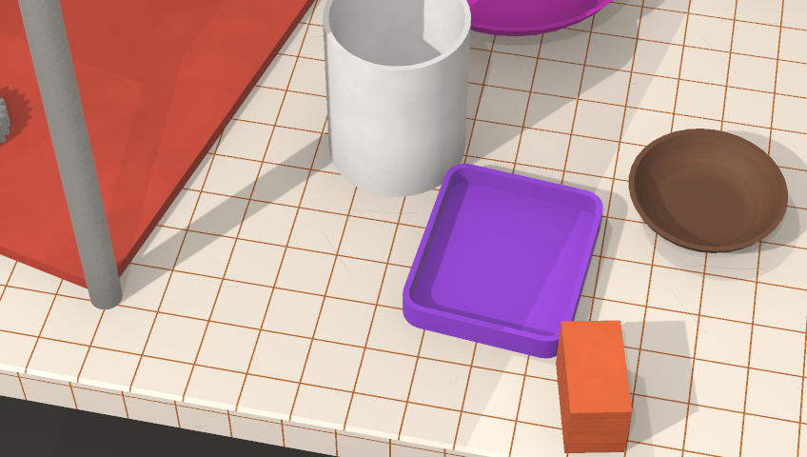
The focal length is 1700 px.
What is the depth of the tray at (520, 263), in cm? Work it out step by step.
Actual size ≈ 8.7 cm
Edges: (422, 239), (585, 279)
Apparent size = √((585 - 422)² + (279 - 239)²) = 168 px
Distance = focal length × actual size / apparent size = 1700 × 8.7 / 168 = 88.0 cm
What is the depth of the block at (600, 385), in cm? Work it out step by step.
Actual size ≈ 3.4 cm
Edges: (559, 389), (628, 383)
Apparent size = √((628 - 559)² + (389 - 383)²) = 69 px
Distance = focal length × actual size / apparent size = 1700 × 3.4 / 69 = 83.8 cm
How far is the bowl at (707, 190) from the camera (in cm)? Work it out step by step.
Actual size ≈ 8.4 cm
Edges: (629, 190), (787, 190)
Apparent size = 787 - 629 = 158 px
Distance = focal length × actual size / apparent size = 1700 × 8.4 / 158 = 90.4 cm
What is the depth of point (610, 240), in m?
0.91
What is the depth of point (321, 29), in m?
1.01
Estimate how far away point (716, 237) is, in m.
0.90
